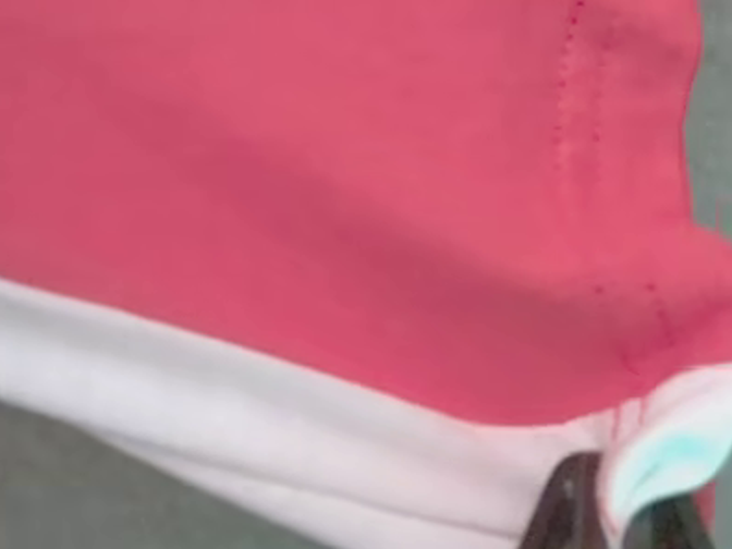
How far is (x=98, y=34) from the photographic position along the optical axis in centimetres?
17.2

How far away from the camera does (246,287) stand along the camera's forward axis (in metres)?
0.159

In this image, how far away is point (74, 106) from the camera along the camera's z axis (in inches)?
6.73

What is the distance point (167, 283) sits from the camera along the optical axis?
6.36 inches

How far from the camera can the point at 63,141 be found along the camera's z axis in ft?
0.558

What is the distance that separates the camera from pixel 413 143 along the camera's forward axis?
0.153 meters

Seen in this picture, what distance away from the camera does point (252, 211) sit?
160mm

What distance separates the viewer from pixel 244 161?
6.37 inches
